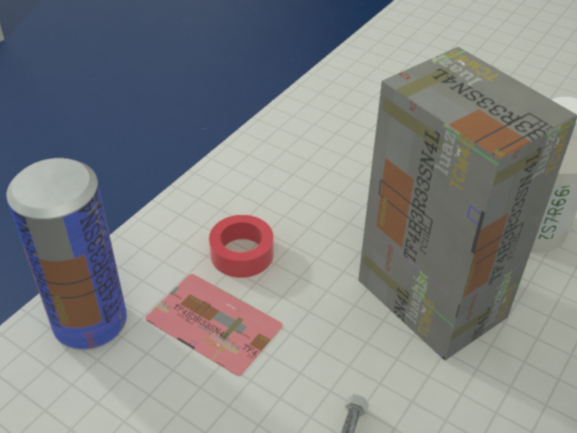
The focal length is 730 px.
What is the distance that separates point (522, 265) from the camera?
19.21 inches

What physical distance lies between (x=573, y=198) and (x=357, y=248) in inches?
6.40

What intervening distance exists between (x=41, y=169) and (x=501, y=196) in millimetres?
269

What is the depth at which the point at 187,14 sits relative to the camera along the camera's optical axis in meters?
2.190

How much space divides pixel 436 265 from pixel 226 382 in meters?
0.158

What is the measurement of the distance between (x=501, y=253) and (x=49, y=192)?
0.274m

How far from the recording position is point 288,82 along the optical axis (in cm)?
193.4

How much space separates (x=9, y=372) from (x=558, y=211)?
407 millimetres

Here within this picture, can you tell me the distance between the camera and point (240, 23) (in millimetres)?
2157

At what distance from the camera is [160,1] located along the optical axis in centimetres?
225.0

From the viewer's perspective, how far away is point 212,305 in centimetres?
53.4

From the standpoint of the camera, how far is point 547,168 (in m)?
0.423

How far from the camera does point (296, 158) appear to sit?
65.8cm

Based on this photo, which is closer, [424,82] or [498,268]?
[424,82]

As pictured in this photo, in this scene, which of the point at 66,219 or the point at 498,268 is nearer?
the point at 66,219

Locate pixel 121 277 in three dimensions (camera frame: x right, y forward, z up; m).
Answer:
(-0.127, 0.554, -0.046)

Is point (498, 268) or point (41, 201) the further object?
point (498, 268)

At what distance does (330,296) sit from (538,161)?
193 mm

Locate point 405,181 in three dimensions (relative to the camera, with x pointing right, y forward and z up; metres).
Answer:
(0.072, 0.454, 0.021)

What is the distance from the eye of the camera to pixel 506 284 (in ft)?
1.607

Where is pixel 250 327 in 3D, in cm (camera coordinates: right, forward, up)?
(-2.7, 52.0, -7.9)
